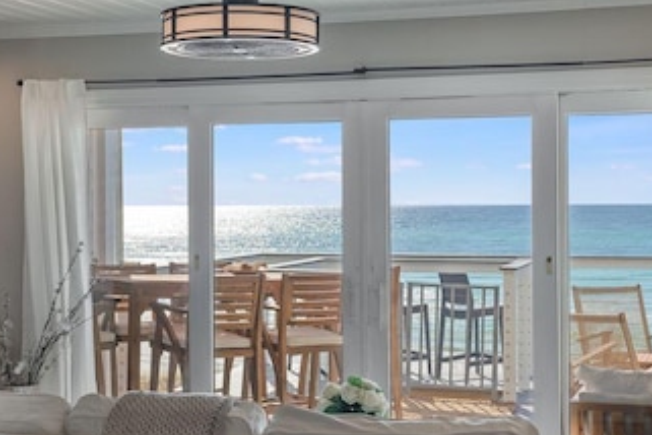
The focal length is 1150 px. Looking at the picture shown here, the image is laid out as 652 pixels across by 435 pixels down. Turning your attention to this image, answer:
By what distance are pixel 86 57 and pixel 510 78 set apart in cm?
228

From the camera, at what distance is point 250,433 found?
3043mm

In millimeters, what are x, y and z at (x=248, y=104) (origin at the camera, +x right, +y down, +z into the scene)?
(-406, -591, 6031)

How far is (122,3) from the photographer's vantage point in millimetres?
5465

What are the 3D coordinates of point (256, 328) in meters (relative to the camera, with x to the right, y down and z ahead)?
(-0.37, 0.58, 6.07)

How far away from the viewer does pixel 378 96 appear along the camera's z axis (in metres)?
5.82

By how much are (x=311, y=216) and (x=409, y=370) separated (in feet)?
3.04

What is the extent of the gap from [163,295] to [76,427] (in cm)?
299

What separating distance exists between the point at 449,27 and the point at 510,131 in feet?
1.94

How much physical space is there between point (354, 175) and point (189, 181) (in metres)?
0.91

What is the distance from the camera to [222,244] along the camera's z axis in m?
6.11

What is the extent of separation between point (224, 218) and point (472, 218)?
4.31 feet

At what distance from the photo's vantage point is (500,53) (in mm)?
5639

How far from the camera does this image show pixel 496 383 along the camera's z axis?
18.8 feet

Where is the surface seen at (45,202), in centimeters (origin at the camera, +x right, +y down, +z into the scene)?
(-150, -8, 611)

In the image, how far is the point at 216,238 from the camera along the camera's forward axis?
6.11 meters

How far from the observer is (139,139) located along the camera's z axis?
6.22 m

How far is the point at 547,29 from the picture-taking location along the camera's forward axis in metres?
5.57
